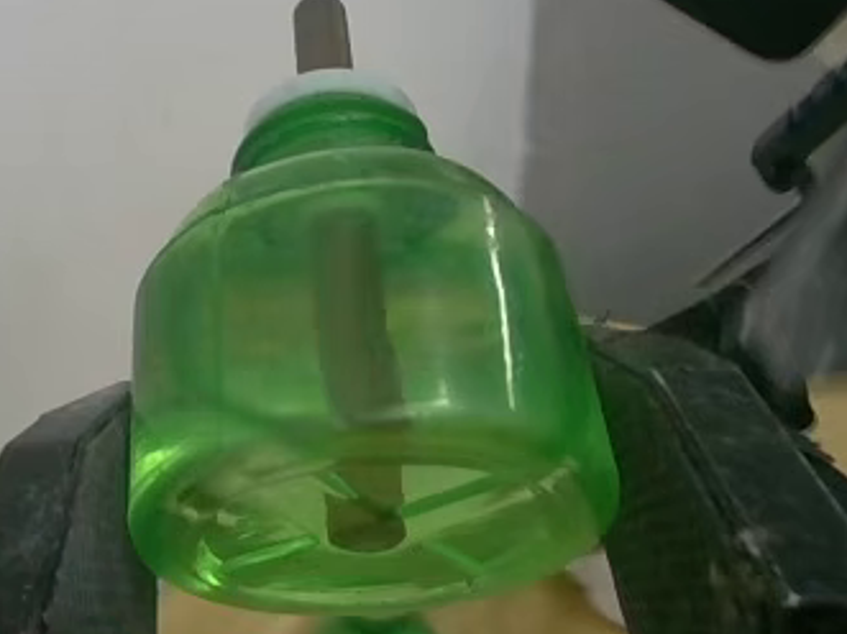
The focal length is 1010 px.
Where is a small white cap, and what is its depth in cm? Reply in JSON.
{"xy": [321, 80], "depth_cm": 11.4}
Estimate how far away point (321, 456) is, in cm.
8.1
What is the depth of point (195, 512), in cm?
8.6
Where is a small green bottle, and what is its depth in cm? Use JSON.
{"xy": [372, 438], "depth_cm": 7.9}
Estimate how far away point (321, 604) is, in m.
0.100
